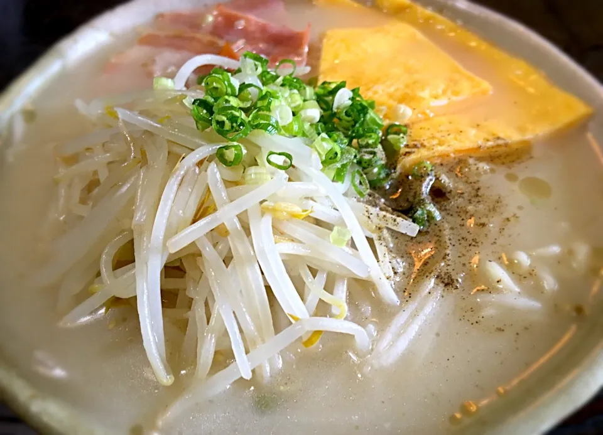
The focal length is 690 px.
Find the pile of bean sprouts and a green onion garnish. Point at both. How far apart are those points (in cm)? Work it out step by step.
Pile of bean sprouts: pixel (211, 237), depth: about 16.2 cm
Green onion garnish: pixel (302, 120), depth: about 18.0 cm
Offset across the image: about 3.7 cm
Depth offset = 18.0 - 16.2 = 1.8 cm
Straight-line distance = sqrt(offset across the image^2 + depth offset^2) = sqrt(3.7^2 + 1.8^2) = 4.1 cm
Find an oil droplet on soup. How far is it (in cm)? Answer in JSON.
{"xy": [535, 188], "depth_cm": 19.0}
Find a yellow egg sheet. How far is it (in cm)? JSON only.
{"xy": [396, 68], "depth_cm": 22.4}
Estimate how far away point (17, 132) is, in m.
0.202
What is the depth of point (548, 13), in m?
0.312
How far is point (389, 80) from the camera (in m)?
0.219
